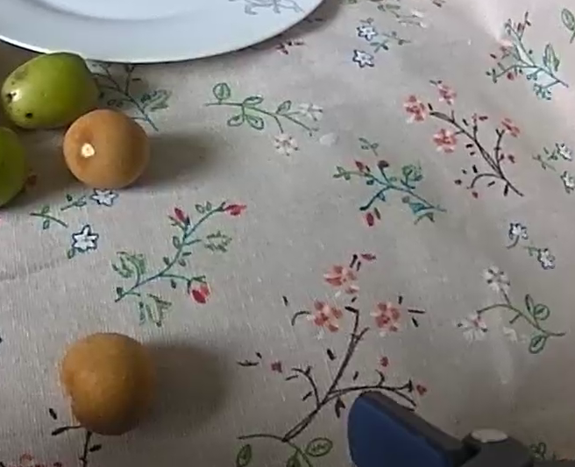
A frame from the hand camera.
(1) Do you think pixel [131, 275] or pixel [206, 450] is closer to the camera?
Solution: pixel [206, 450]
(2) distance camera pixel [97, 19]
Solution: approx. 258 millimeters
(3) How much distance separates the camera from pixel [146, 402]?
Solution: approx. 165 millimeters
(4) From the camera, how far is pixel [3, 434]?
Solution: approx. 165 millimeters
